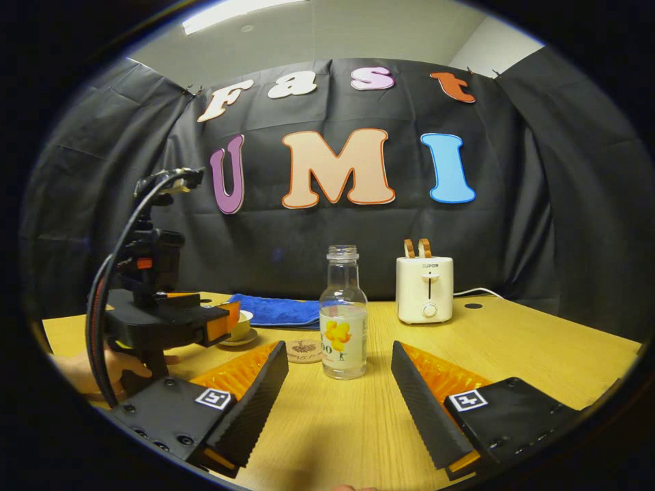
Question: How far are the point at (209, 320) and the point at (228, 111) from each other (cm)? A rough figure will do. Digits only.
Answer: 110

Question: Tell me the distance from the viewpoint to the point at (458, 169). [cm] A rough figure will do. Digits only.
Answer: 61

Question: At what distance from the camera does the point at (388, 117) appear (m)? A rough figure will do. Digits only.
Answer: 0.67

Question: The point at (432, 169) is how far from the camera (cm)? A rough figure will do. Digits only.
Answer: 63

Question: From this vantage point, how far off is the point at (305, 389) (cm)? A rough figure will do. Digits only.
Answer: 22

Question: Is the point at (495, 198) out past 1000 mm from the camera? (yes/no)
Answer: no

